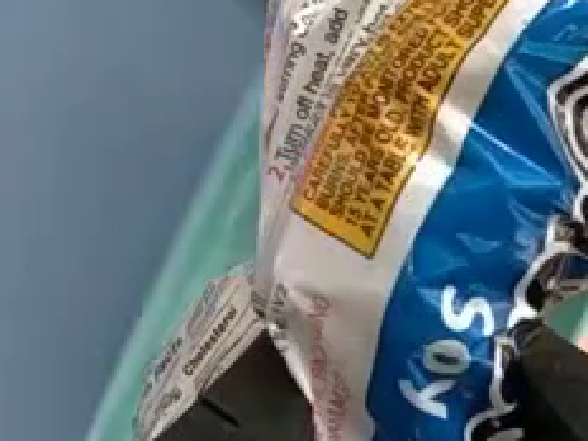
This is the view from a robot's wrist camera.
i need the depth for the surface at (442, 135)
Answer in mm. Answer in JSON. -> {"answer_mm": 79}
What's the distance to the blue packet at (551, 183) from the camera position, in mm? Answer in JSON. -> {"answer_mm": 78}
depth from camera for the surface at (290, 16)
Answer in mm. Answer in JSON. -> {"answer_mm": 96}
Camera distance of the surface at (467, 155), in mm? Answer in JSON. -> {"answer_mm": 79}
